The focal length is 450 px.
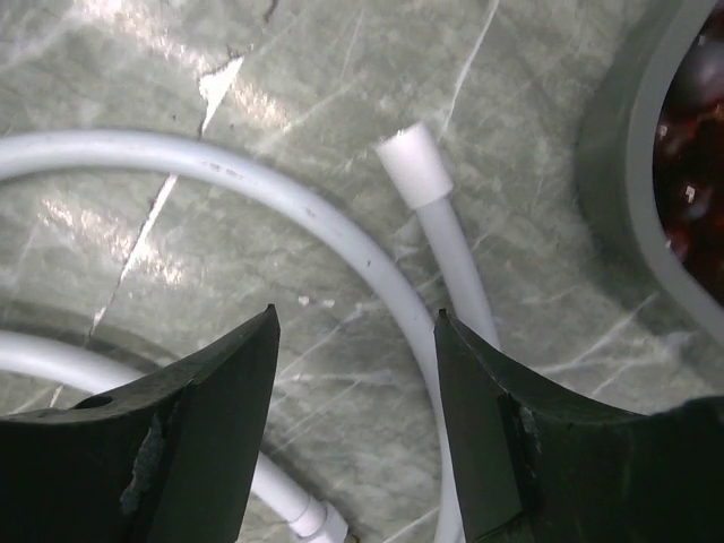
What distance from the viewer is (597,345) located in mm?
209

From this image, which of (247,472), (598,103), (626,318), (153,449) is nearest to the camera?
(153,449)

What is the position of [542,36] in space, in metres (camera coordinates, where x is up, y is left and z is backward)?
(0.093, -0.069, -0.176)

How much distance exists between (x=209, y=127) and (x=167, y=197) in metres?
0.032

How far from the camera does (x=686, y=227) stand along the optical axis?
0.534 ft

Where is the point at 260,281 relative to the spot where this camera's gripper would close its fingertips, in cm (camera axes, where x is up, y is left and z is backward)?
(1.4, 4.1, -3.7)

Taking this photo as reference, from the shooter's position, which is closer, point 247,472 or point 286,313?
point 247,472

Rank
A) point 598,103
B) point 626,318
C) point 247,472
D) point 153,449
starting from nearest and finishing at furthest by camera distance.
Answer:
point 153,449, point 247,472, point 598,103, point 626,318

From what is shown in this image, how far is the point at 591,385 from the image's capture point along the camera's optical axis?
0.213 meters

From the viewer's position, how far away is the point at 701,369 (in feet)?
0.714

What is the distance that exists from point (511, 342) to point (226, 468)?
0.144m

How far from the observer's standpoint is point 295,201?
0.557 ft

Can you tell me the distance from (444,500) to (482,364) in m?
0.153

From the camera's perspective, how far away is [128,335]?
0.610 ft

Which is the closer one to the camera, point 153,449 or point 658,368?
point 153,449

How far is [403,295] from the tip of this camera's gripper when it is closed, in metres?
0.042

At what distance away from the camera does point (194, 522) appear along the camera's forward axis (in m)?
0.081

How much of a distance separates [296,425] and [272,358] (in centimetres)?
7.7

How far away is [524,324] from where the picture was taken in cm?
20.3

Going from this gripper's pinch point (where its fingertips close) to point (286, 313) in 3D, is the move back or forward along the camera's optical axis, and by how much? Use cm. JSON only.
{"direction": "forward", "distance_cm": 4.1}

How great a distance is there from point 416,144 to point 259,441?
4.36 inches

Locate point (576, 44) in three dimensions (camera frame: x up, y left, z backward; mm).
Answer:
(91, -83, -178)

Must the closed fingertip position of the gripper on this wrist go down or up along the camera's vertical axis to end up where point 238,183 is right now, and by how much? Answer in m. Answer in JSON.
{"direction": "up", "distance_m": 0.051}

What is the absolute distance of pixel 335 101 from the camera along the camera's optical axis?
0.571 feet

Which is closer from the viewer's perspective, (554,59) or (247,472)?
(247,472)

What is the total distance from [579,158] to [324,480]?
0.183 metres

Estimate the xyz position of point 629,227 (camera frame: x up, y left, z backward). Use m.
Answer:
(0.013, -0.078, -0.133)
